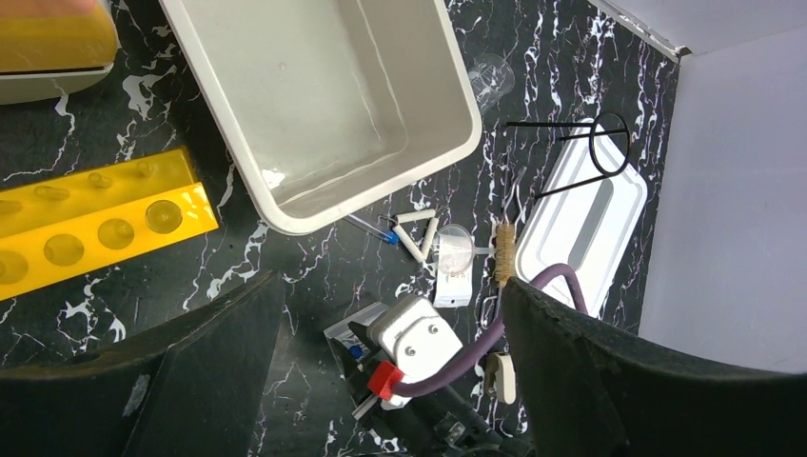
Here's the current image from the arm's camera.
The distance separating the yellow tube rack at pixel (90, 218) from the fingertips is 25.1 cm.
